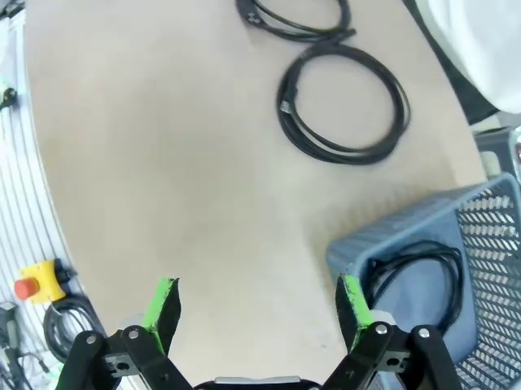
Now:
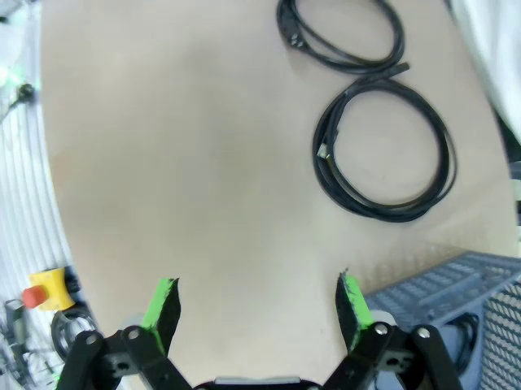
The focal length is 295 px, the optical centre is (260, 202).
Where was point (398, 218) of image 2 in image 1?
[365, 161]
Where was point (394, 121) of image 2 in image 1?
[347, 78]
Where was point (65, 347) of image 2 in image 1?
[60, 344]
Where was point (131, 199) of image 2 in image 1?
[116, 168]
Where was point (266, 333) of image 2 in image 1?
[252, 284]
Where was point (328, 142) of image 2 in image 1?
[289, 99]
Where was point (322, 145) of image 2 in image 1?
[285, 102]
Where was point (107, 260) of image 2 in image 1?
[95, 230]
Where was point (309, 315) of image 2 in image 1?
[291, 261]
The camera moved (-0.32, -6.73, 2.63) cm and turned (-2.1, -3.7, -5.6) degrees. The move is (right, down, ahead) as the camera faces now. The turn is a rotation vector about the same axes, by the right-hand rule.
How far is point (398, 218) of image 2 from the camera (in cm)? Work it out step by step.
In image 1: (365, 161)
Lens distortion: too large to triangulate
Depth by eye ≈ 30.2 cm
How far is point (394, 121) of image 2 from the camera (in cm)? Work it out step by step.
In image 1: (347, 78)
Lens distortion: too large to triangulate
Depth by eye ≈ 30.7 cm
